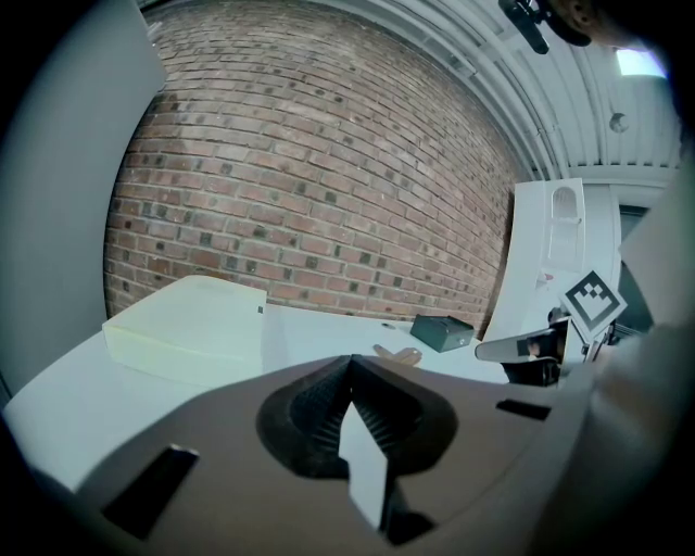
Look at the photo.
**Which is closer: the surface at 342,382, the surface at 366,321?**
surface at 342,382

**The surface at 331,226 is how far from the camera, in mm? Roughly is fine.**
560

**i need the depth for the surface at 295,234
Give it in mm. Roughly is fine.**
525

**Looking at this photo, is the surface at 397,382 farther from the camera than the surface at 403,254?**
nope

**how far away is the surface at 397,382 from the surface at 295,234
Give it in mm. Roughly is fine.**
535

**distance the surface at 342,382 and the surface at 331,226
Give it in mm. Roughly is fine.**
530

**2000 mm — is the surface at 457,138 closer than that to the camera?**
yep

